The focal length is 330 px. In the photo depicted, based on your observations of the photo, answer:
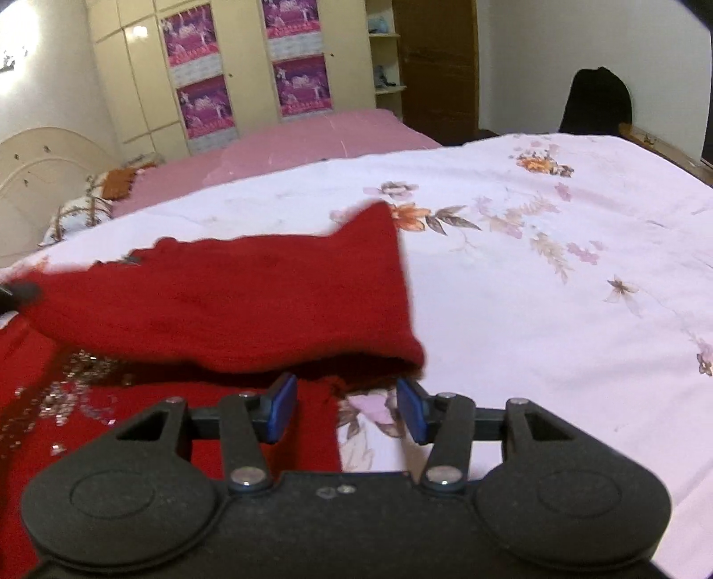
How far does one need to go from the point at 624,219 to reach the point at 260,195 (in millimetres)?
452

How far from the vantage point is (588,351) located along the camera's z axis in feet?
0.581

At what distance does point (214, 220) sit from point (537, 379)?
0.371 metres

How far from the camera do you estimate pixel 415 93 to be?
8.540 ft

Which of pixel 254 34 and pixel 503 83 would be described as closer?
pixel 254 34

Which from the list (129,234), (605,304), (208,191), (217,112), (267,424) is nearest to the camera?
(267,424)

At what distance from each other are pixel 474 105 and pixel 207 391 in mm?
3558

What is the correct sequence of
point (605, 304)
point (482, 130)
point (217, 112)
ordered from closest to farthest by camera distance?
point (605, 304) < point (217, 112) < point (482, 130)

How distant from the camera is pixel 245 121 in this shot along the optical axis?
7.161ft

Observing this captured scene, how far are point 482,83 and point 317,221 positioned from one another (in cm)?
337.3

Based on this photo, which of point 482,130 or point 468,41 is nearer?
point 468,41

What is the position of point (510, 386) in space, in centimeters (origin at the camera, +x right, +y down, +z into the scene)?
(9.4, 4.8, 17.3)

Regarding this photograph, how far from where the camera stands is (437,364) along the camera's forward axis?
0.195m

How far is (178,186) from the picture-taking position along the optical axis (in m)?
1.403

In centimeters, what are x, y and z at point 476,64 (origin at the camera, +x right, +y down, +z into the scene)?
(124.3, -233.3, 244.0)

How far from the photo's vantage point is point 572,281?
0.226m

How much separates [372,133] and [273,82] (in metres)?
1.283

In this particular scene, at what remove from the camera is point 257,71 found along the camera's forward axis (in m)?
1.935

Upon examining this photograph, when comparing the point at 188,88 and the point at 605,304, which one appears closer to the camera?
the point at 605,304

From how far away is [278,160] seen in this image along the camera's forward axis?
1.191 metres

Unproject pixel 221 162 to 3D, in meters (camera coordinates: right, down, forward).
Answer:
(-0.583, -0.645, 1.347)

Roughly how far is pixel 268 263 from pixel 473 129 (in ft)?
11.381

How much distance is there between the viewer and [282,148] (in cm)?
132.5
